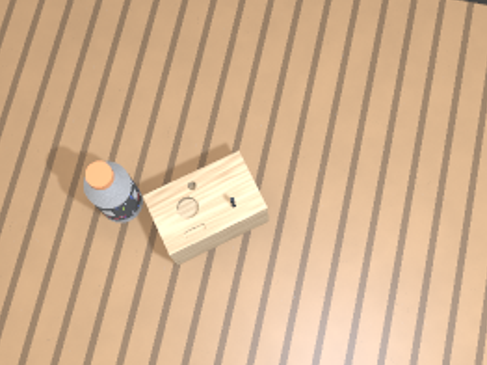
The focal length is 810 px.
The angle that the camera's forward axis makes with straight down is 15 degrees.
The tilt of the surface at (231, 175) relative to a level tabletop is 0 degrees.
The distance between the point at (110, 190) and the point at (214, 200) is 5 in.
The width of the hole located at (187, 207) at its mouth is 1 in.
